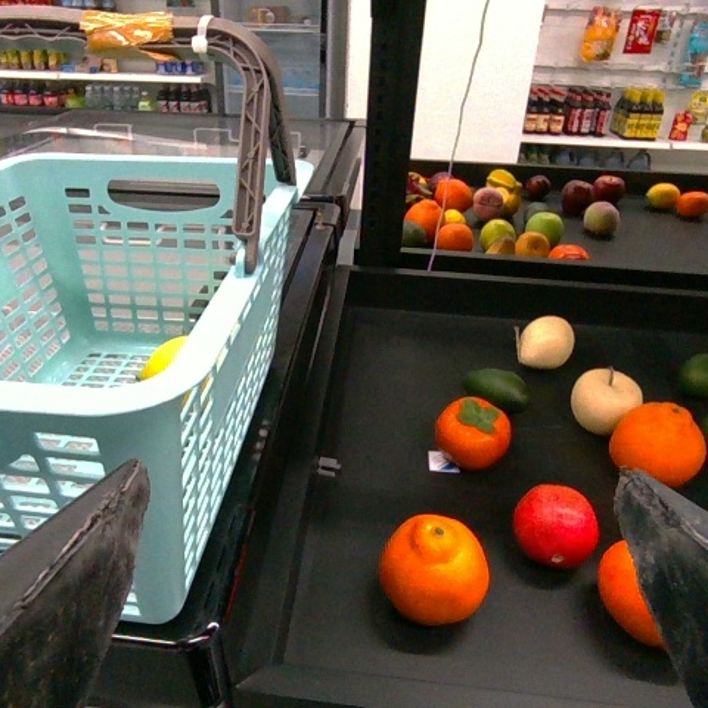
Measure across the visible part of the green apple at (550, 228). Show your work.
Physical size ≈ 8.1 cm
Opposite edges: (532, 216), (563, 236)
Apparent size = √((563 − 532)² + (236 − 216)²) = 37 px
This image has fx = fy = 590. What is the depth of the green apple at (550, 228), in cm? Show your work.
Depth = focal length × physical size / apparent size = 590 × 8.1 / 37 = 129.2 cm
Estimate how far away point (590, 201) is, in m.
1.523
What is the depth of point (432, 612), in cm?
49.5
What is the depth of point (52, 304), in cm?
56.8
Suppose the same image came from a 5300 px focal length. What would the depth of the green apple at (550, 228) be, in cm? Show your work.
Depth = focal length × physical size / apparent size = 5300 × 8.1 / 37 = 1160.3 cm
